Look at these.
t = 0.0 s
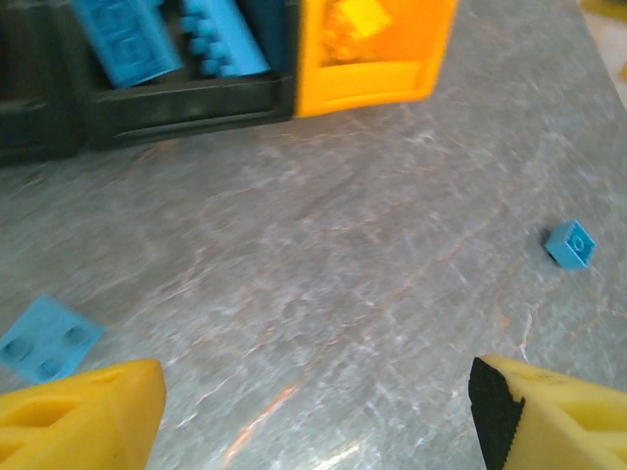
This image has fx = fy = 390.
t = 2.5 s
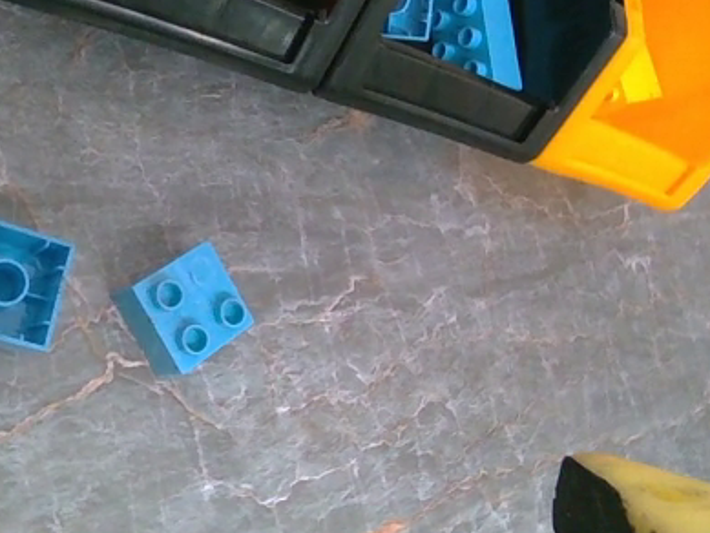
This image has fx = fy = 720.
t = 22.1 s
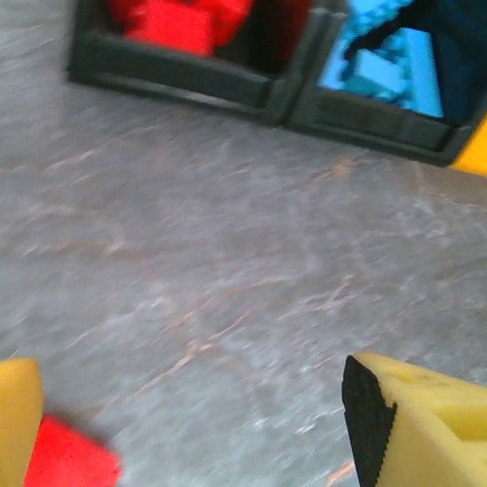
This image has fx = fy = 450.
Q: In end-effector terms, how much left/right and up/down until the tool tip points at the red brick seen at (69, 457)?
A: left: 5.1 cm, down: 10.7 cm
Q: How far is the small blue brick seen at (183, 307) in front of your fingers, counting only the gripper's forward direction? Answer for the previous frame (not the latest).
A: around 12.3 cm
